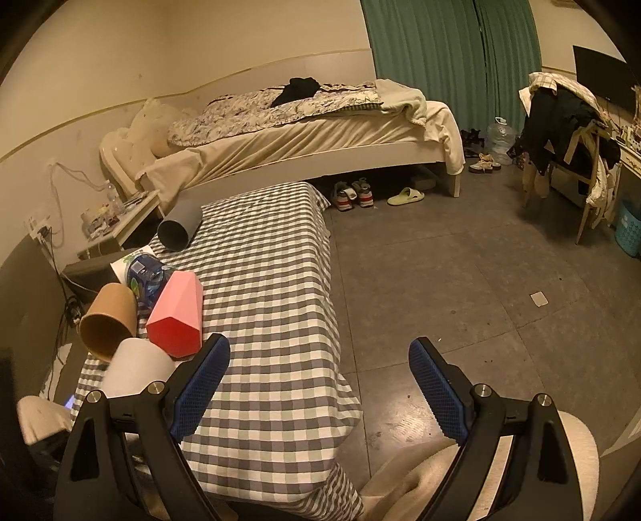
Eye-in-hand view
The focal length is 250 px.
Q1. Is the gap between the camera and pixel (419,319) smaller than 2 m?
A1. yes

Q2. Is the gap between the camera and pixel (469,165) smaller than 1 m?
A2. no

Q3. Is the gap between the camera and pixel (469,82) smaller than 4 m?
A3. yes

